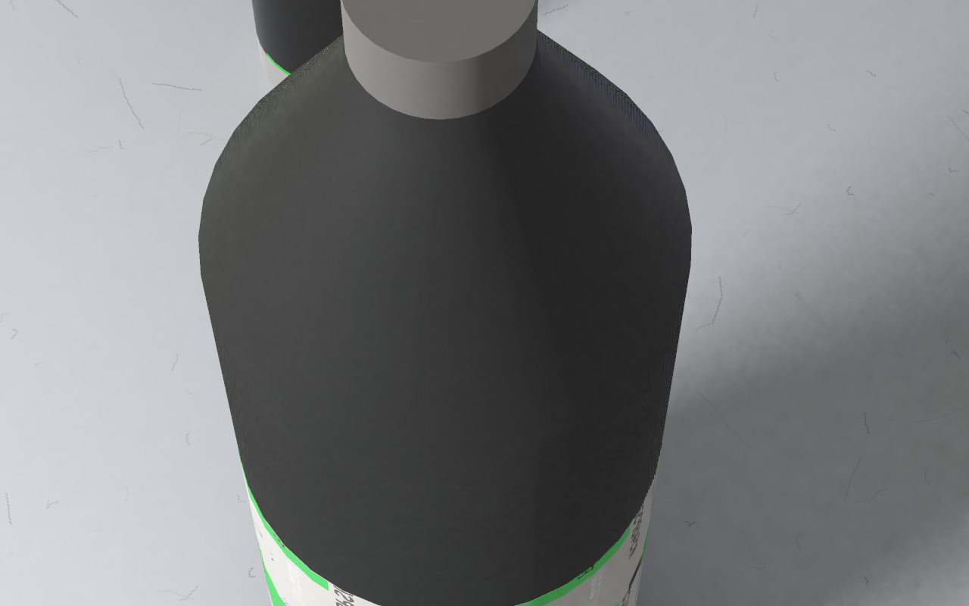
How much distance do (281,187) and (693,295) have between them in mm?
302

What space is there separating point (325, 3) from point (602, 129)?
0.27 m

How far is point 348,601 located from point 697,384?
21.0 centimetres

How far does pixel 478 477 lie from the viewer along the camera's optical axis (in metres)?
0.42

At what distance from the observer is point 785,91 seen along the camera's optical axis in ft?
2.37

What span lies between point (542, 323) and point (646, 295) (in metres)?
0.02

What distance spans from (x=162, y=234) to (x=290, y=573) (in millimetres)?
217

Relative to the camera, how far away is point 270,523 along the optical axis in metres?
0.49

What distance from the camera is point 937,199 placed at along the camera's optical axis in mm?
706

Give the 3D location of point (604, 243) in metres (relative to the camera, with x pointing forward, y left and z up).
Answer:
(0.406, -0.020, 0.010)

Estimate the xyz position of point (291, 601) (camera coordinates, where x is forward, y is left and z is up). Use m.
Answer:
(0.523, 0.041, -0.064)

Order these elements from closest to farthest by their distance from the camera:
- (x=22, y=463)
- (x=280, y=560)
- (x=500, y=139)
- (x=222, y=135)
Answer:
(x=500, y=139) → (x=280, y=560) → (x=22, y=463) → (x=222, y=135)

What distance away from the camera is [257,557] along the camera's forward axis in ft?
2.15

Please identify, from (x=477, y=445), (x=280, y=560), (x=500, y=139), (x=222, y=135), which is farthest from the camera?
(x=222, y=135)

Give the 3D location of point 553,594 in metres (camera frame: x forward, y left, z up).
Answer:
(0.488, -0.014, -0.058)

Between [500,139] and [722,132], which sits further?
[722,132]

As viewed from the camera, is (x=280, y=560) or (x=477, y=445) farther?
(x=280, y=560)

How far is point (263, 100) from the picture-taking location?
439 mm

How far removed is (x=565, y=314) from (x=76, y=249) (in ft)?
1.05

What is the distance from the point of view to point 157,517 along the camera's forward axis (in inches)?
25.99

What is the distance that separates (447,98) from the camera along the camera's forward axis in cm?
36.8

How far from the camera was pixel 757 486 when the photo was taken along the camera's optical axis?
0.67 meters

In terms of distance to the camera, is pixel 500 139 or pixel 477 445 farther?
pixel 477 445
